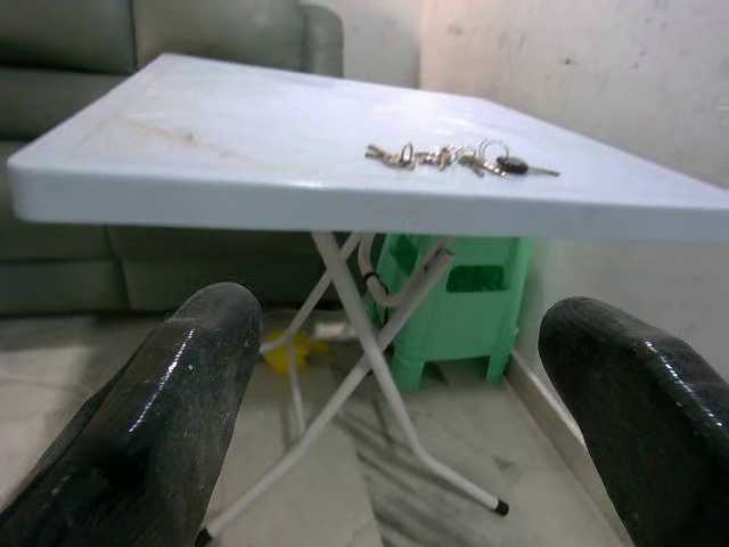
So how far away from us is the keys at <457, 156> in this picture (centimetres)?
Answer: 54.4 cm
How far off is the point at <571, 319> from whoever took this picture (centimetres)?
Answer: 9.3 cm
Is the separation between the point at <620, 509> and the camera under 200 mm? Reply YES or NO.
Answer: YES
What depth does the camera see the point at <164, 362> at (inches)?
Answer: 2.6 in
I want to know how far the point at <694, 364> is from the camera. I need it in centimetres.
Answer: 6.9 cm
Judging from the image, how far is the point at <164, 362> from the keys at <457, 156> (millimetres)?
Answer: 515 mm
